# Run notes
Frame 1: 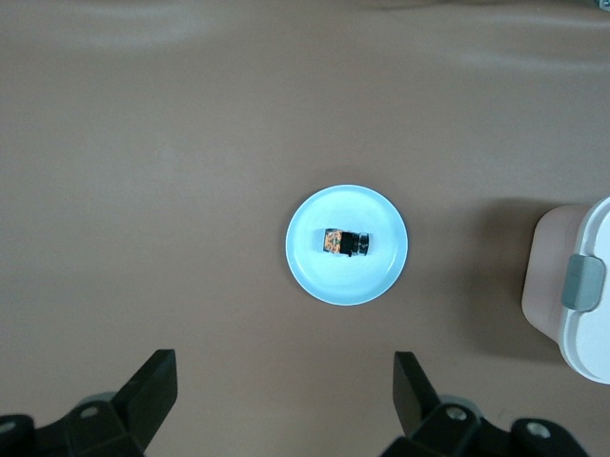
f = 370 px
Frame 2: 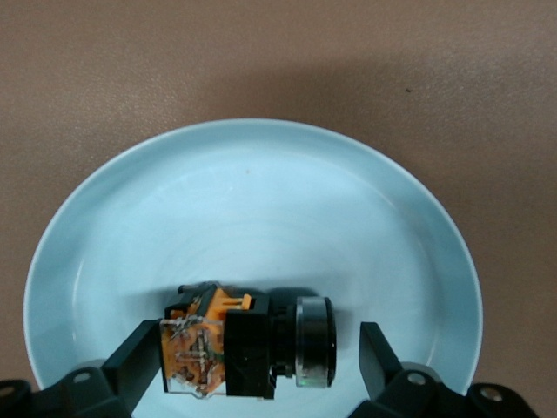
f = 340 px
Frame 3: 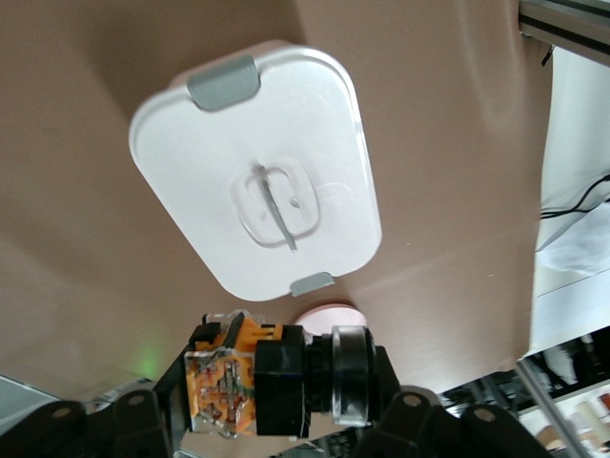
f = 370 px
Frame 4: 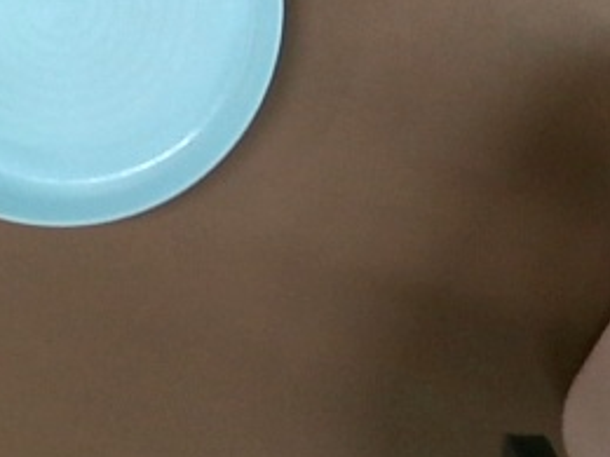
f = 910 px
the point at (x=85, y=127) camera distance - 0.388 m.
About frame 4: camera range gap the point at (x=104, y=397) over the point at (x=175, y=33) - 0.057 m.
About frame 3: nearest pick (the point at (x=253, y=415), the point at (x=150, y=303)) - The point at (x=253, y=415).
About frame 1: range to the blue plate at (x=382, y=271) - 0.580 m.
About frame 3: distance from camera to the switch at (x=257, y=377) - 0.121 m.
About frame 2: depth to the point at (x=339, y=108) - 0.133 m.
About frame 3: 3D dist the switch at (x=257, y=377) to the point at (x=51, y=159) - 0.533 m.
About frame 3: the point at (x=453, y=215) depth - 0.742 m.
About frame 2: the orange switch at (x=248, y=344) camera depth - 0.125 m.
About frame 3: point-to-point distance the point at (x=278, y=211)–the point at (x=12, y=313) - 0.584 m.
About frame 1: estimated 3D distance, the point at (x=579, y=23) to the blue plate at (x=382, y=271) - 0.476 m.
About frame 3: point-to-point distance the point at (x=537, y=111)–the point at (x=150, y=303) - 0.788 m.
